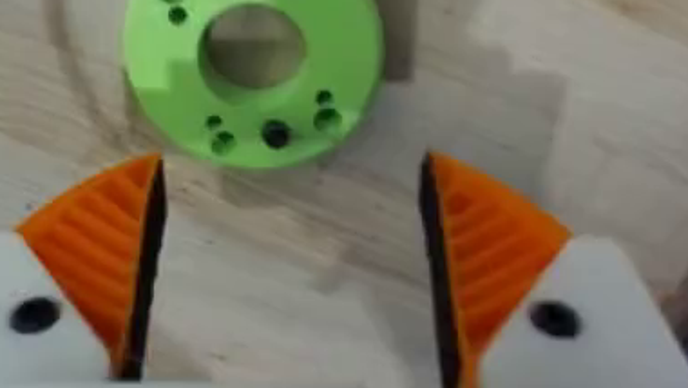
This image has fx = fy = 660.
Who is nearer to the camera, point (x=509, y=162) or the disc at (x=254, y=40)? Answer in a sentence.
Checking point (x=509, y=162) against the disc at (x=254, y=40), the one with less depth is the disc at (x=254, y=40).
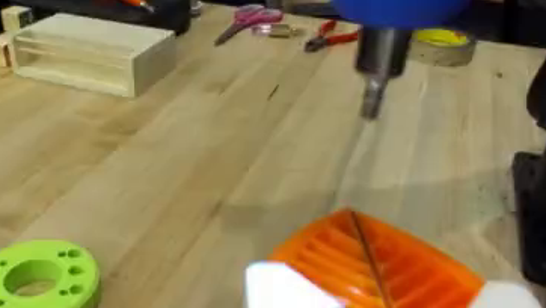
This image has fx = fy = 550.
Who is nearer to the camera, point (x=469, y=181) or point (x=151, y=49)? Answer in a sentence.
Checking point (x=469, y=181) against point (x=151, y=49), the one with less depth is point (x=469, y=181).
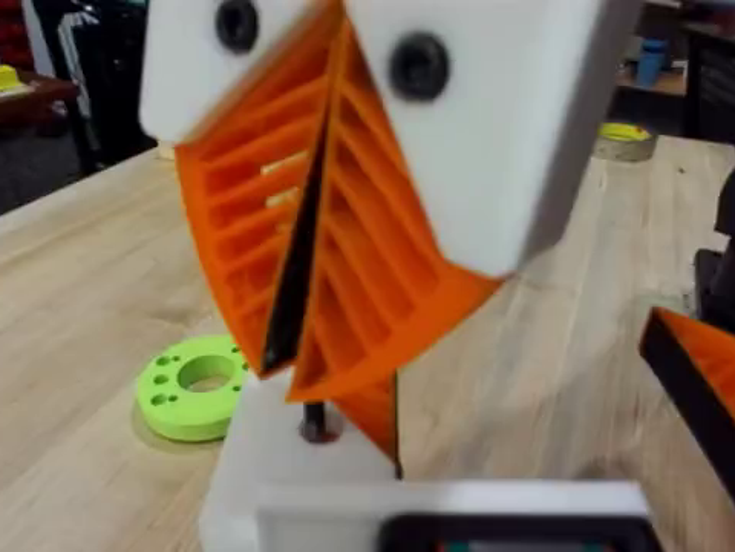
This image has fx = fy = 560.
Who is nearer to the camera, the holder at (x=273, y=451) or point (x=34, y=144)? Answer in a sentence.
Checking the holder at (x=273, y=451) against point (x=34, y=144), the one with less depth is the holder at (x=273, y=451).
